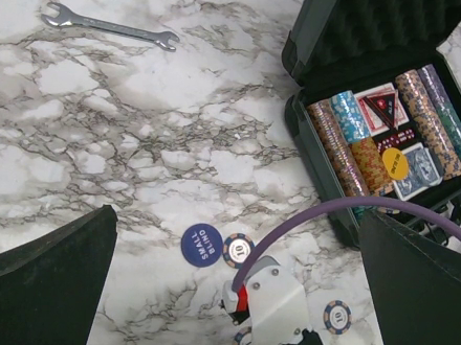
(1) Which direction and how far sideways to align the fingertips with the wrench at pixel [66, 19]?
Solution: left: 8.0 inches
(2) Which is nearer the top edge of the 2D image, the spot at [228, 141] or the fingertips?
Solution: the spot at [228, 141]
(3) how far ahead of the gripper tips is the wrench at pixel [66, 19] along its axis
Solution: 13.3 inches
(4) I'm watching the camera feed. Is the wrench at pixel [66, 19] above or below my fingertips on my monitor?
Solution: above
